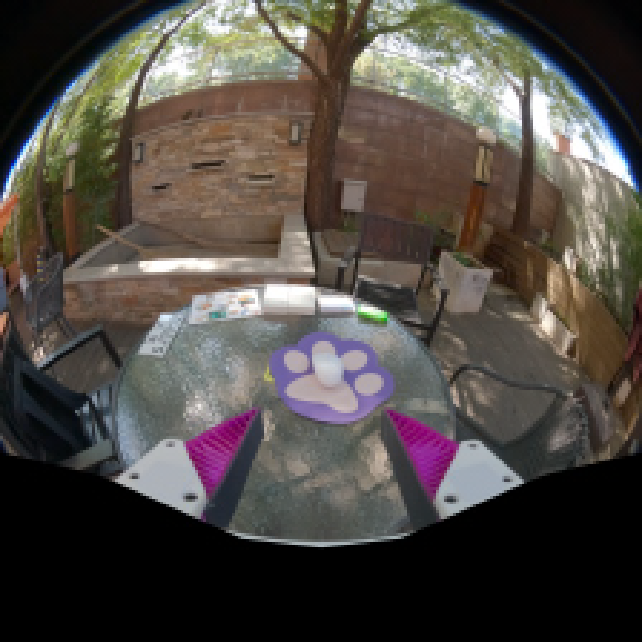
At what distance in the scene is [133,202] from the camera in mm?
2530

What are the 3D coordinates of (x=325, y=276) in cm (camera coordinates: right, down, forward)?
(3.9, -43.4, 247.5)

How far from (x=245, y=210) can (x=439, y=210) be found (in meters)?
2.899

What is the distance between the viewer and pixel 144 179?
237.6cm

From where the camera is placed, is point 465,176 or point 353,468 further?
point 465,176

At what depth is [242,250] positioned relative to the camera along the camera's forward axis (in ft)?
9.467

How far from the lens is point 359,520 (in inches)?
11.33

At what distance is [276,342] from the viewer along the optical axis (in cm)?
60.6

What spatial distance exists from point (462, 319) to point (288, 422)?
2310 millimetres

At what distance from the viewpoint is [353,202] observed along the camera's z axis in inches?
122.60

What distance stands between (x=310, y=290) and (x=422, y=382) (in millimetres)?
427

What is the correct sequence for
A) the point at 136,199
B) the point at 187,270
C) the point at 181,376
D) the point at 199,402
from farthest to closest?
the point at 136,199
the point at 187,270
the point at 181,376
the point at 199,402

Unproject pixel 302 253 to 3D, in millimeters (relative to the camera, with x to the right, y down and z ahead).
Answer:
(-140, -490, 1802)

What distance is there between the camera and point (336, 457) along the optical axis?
0.384 metres

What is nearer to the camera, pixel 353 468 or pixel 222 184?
pixel 353 468

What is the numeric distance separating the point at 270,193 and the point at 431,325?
261.6cm

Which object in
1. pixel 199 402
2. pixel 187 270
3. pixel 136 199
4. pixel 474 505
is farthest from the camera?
pixel 136 199

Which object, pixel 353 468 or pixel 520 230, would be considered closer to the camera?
pixel 353 468

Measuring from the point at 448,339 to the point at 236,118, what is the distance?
133.30 inches

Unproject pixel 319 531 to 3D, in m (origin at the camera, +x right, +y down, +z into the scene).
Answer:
(-0.003, 0.314, 0.269)

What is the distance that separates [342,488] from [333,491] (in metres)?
0.015

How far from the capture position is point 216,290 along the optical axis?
1.568 meters

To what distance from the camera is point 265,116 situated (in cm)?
220.7
